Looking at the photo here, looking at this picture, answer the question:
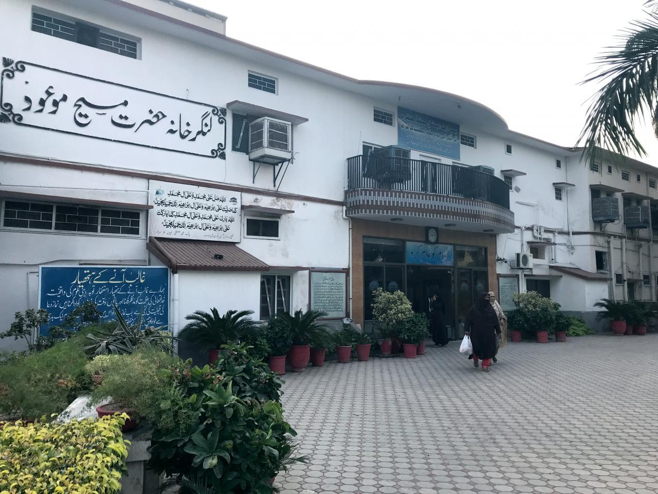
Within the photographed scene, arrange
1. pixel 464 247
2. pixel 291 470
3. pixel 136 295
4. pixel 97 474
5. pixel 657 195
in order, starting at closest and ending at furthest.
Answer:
pixel 97 474 → pixel 291 470 → pixel 136 295 → pixel 464 247 → pixel 657 195

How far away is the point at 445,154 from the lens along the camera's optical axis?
1784 cm

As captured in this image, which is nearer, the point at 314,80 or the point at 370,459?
the point at 370,459

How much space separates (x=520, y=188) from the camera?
2120cm

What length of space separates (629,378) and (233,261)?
28.0 feet

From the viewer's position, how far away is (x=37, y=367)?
13.8ft

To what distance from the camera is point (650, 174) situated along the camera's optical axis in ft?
90.1

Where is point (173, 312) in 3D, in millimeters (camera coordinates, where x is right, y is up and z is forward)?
(-3075, -1286, 10086)

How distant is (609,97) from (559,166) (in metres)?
17.1

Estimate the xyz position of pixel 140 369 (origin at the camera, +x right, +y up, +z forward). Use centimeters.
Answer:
(-147, -96, 398)

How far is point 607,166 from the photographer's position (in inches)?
969

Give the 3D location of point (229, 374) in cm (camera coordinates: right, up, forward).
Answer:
(-86, -111, 443)

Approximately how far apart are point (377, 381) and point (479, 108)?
10568 mm

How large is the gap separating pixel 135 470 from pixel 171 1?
54.9 feet

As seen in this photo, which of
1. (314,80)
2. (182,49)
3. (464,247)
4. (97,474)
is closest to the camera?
(97,474)

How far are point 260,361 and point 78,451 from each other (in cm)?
227

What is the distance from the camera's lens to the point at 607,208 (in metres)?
22.8

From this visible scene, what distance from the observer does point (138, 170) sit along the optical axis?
35.5 ft

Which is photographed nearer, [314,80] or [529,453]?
[529,453]

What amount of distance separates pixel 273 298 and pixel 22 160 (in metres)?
6.40

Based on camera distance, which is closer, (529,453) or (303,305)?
(529,453)

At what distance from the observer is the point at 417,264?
54.4ft

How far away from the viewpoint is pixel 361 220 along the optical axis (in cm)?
1501
